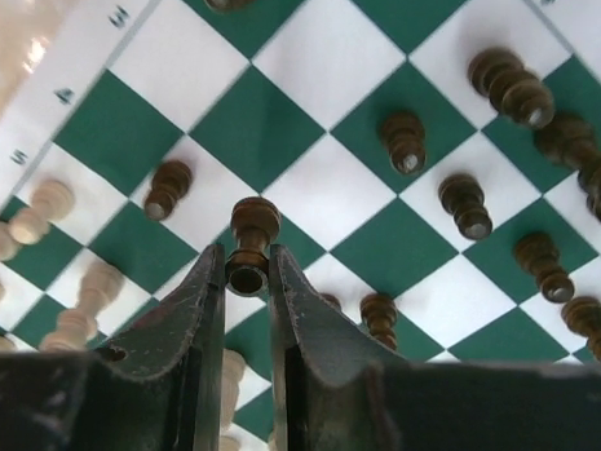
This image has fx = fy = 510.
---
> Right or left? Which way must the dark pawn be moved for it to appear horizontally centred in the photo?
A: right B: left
B
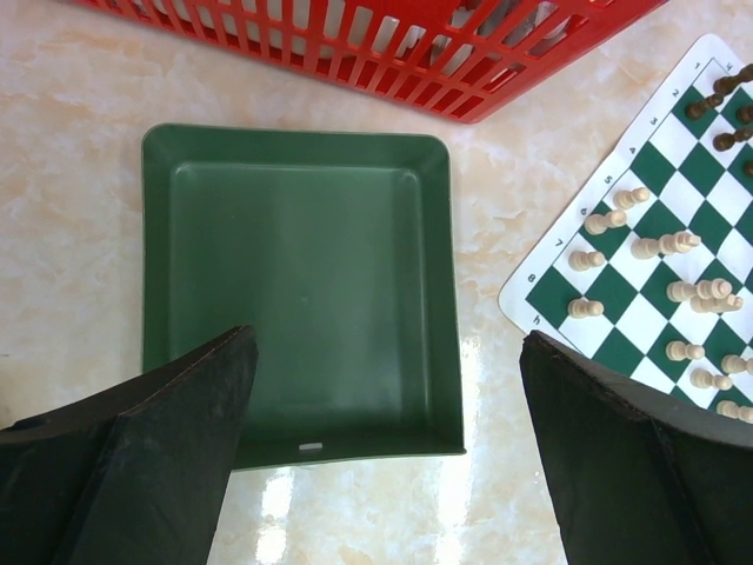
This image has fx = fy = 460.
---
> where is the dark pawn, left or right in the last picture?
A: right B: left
A
